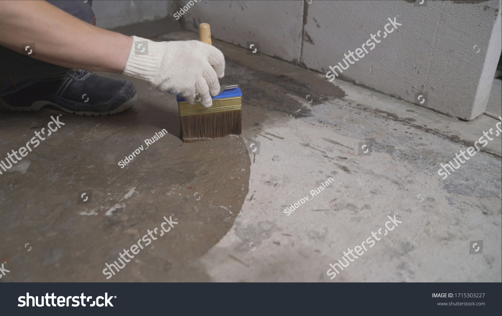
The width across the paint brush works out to 100 millimetres.
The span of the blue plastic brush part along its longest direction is 102 millimetres.
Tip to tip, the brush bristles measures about 99 millimetres.
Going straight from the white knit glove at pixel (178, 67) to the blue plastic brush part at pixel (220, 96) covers 89 millimetres.
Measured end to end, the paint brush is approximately 182 millimetres.
